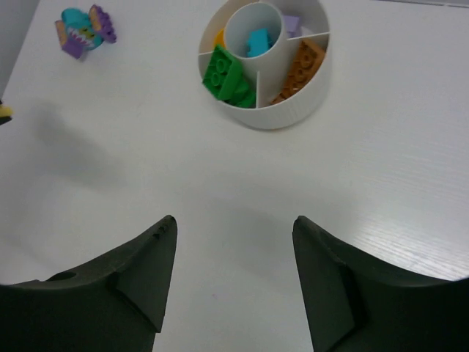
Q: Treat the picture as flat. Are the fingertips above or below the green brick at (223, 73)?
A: Below
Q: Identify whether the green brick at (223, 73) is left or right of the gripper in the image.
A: Left
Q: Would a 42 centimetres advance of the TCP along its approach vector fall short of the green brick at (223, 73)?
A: No
